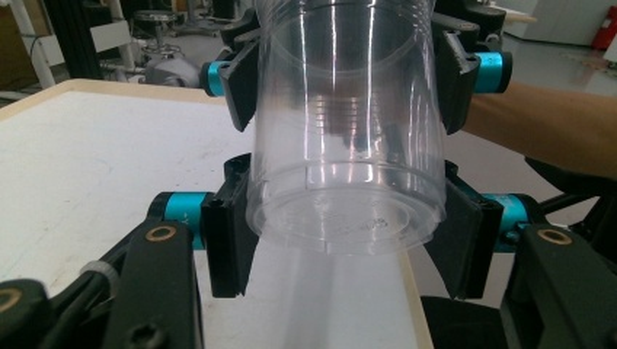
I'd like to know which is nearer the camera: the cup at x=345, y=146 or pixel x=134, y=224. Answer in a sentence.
Pretty sure it's the cup at x=345, y=146.

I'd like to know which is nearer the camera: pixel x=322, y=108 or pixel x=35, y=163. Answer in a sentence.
Pretty sure it's pixel x=322, y=108.

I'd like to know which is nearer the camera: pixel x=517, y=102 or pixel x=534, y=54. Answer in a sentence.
Pretty sure it's pixel x=517, y=102.

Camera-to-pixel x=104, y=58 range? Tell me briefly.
2415 mm.

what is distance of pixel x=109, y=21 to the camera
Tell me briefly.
Depth: 2259 mm.

